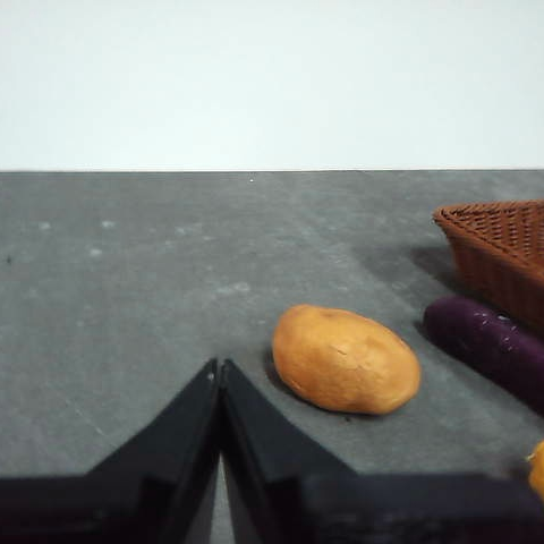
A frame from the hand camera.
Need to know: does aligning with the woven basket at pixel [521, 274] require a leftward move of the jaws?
Nope
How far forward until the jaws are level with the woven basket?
10.9 inches
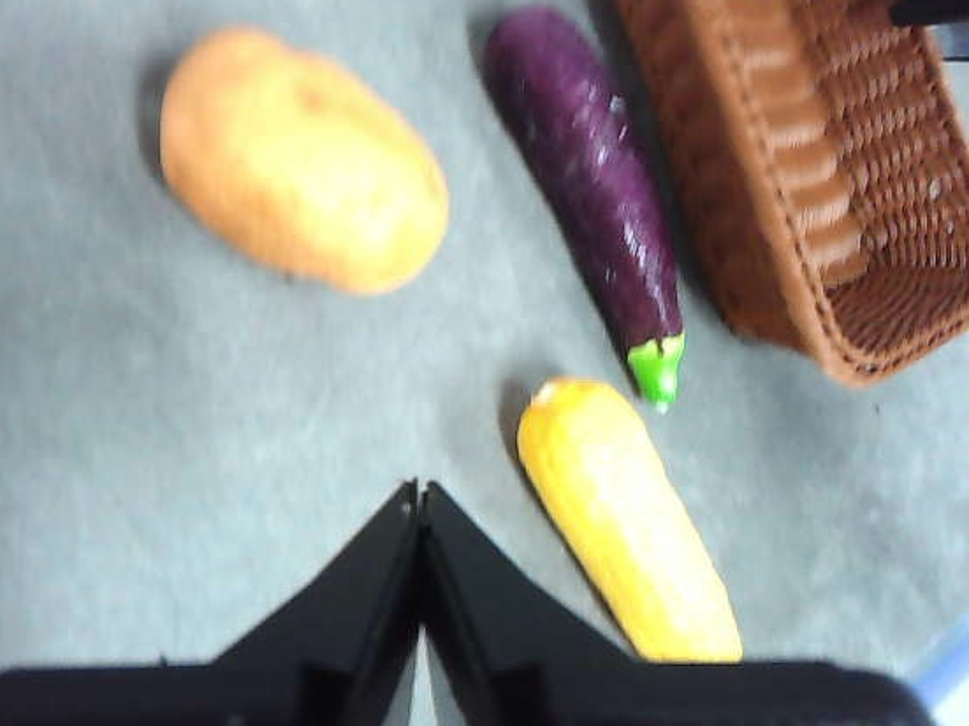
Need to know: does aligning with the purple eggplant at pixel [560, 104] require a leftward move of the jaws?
Nope
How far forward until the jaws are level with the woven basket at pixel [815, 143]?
13.5 inches
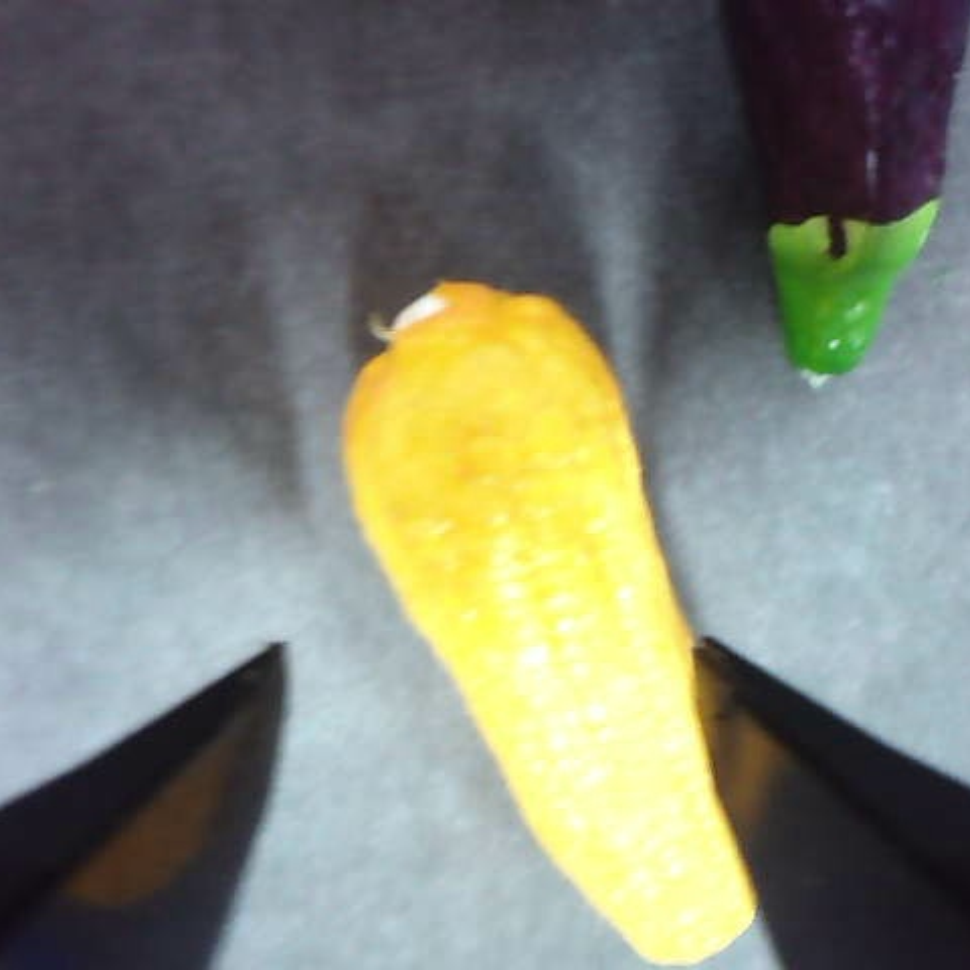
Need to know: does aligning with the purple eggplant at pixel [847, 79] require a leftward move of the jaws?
Nope
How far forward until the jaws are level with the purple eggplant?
1.1 inches
